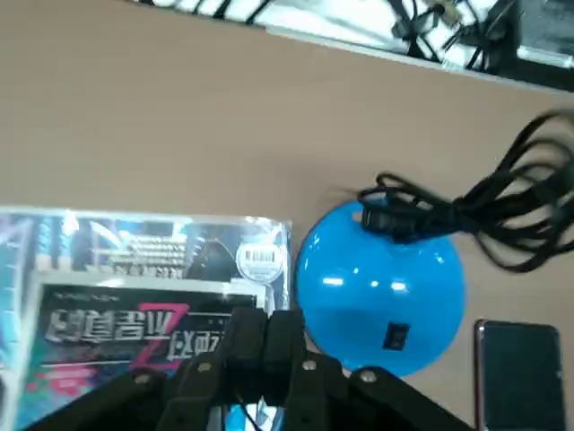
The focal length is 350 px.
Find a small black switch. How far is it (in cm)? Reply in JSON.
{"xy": [395, 338], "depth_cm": 23.7}
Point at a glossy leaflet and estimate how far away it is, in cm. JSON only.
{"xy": [135, 296], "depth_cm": 21.4}
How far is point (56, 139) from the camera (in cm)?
25.5
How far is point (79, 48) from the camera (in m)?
0.27
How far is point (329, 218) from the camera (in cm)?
27.0
